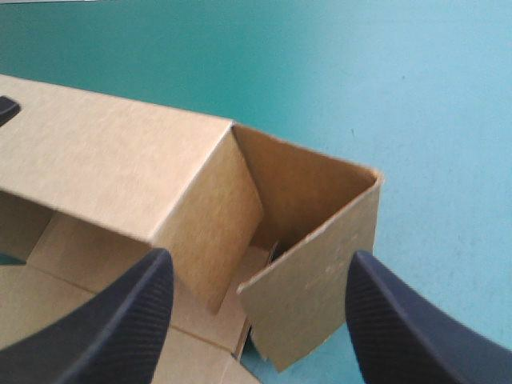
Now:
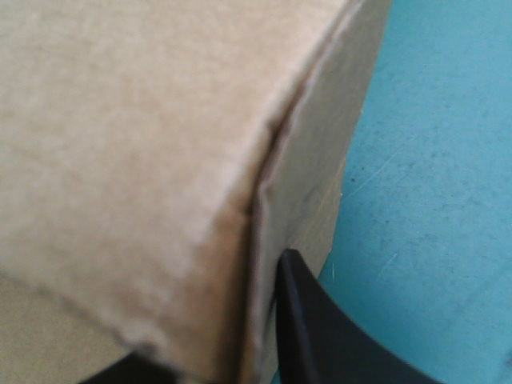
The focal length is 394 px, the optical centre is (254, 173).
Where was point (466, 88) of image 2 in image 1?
[311, 145]
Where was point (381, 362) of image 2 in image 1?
on the gripper
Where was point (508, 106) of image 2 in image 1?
[332, 148]
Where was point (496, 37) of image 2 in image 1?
[318, 118]
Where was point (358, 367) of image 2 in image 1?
on the gripper
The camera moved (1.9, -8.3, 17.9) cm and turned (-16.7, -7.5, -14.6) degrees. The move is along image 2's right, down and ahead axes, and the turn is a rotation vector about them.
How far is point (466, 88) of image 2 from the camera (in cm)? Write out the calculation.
Match in image 1: (311, 145)
Lens distortion: small
Corrected for the turn = (311, 145) rotated by (16.7, 7.5, 14.6) degrees = (391, 46)
Shift in x = 391 - 466 = -75 px
Pixels from centre = 391 - 254 = 137 px
Depth = (focal length * move right - pixels from centre * move ahead) / shift = (394 * 1.9 - 137 * 17.9) / (-75) = (748.6 - 2452.3) / (-75) = -1703.7 / (-75) = 22.7 cm
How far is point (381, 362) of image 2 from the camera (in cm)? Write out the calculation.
Match in image 1: it moves with the camera, so can't triangulate
Depth by eye ≈ 6.6 cm
